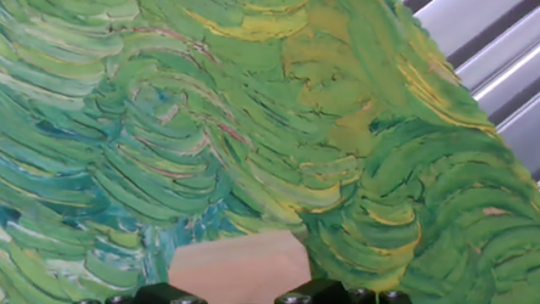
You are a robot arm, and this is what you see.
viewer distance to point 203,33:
0.30 m
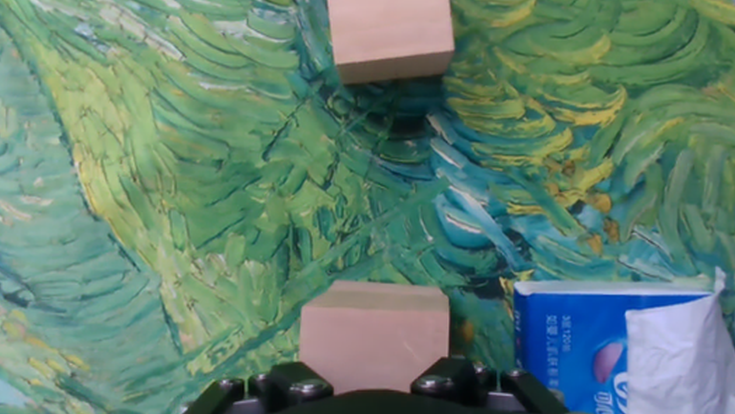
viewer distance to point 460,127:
0.37 m
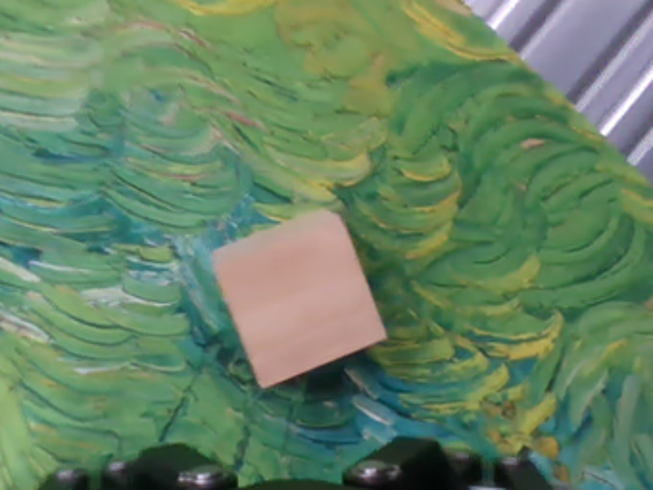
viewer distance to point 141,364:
0.43 m
